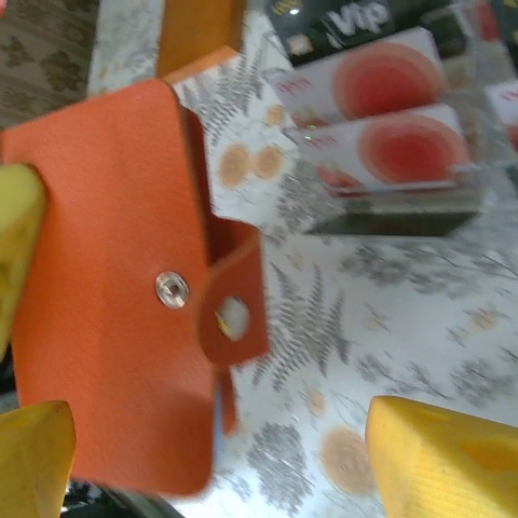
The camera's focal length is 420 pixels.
Q1. wrist camera: gripper needs up or down to point at the metal snap @ x=171, y=285? Tell me briefly.
A1. Looks like up.

Q2. Depth reading at the orange card holder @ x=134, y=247? A rough figure will do. Tell me briefly.
A2. 107 millimetres.

Q3. Would the jaws have to travel up or down in the wrist-cam image to be aimed directly at the orange card holder? Tell me briefly.
A3. In the picture, up.

Q4. Approach-axis distance from fingertips to the metal snap @ x=171, y=285, please. A rough figure will do. Tell me briefly.
A4. Around 20 millimetres forward.

Q5. Say whether the arm needs to shift left or right to align with the metal snap @ x=171, y=285. Tell me briefly.
A5. The metal snap @ x=171, y=285? left.

Q6. Exercise: find the lateral displacement from the fingertips to the orange card holder. A rough figure will do. Tell me briefly.
A6. Estimate: 22 millimetres to the left.

